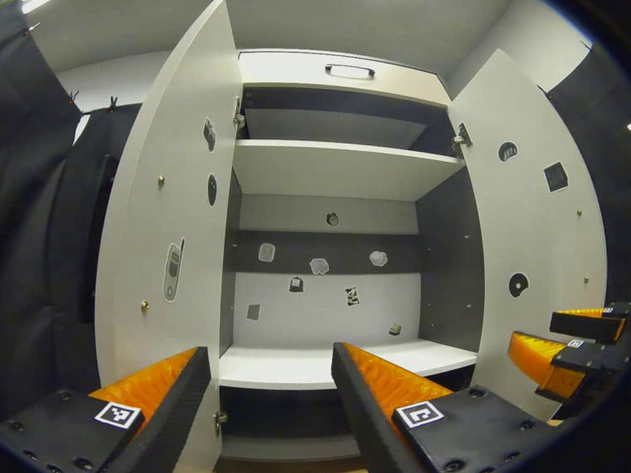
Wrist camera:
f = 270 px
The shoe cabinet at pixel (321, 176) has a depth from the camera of 63.6 cm.
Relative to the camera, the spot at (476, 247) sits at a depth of 50.5 cm.
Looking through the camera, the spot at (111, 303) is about 10.9 cm away.
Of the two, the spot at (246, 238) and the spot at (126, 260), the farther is the spot at (246, 238).
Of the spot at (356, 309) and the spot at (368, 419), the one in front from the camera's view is the spot at (368, 419).
